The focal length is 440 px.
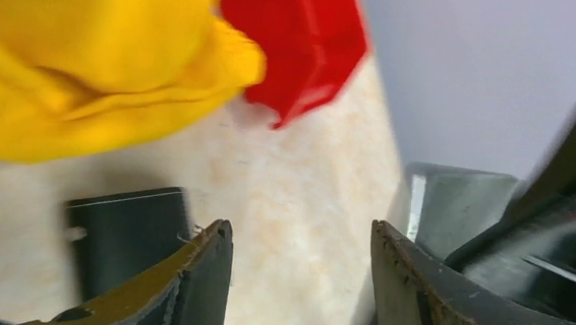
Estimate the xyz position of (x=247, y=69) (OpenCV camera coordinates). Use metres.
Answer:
(-0.026, -0.060, 0.285)

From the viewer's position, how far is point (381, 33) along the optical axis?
0.714 meters

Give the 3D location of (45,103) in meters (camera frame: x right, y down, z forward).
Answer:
(-0.101, -0.025, 0.186)

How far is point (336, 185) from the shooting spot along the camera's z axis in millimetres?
492

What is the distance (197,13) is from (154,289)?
149 mm

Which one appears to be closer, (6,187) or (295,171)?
(6,187)

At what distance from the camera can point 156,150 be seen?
27.6cm

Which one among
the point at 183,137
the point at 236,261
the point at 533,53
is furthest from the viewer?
the point at 533,53

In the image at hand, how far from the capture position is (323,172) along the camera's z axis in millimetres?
470

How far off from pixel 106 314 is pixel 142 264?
174mm

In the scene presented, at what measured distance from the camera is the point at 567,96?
0.627 metres

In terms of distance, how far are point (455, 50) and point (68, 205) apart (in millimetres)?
620

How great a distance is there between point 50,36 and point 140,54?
0.039m

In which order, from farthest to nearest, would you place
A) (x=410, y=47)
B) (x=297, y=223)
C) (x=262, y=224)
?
(x=410, y=47) > (x=297, y=223) > (x=262, y=224)

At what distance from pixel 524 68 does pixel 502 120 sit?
0.084 meters

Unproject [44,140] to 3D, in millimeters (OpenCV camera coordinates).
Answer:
(-98, -9, 179)

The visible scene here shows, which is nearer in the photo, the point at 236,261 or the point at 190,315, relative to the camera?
the point at 190,315

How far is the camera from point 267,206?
37.0 cm

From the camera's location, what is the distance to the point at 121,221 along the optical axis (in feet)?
0.747

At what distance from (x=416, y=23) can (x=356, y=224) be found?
0.357 meters

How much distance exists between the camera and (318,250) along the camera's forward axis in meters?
0.434

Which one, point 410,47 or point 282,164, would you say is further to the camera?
point 410,47

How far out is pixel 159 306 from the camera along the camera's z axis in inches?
3.01
